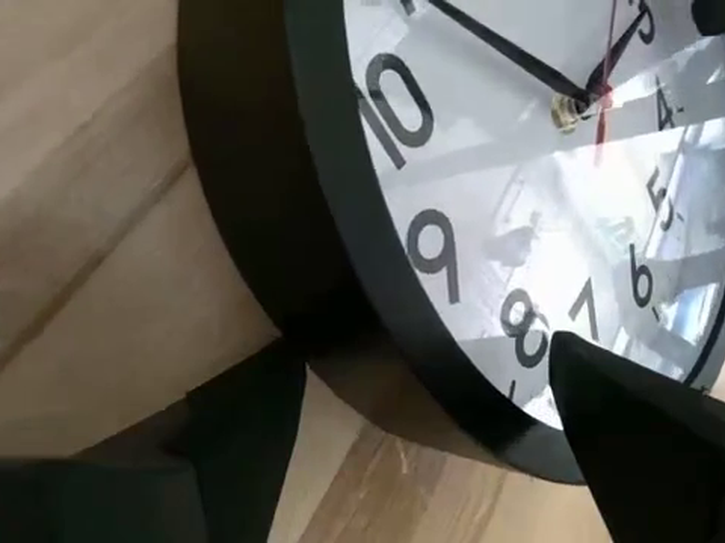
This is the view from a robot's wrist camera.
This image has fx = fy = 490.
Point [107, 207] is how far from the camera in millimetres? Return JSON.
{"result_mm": 87}
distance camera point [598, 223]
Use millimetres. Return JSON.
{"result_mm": 160}
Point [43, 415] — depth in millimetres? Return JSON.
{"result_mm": 82}
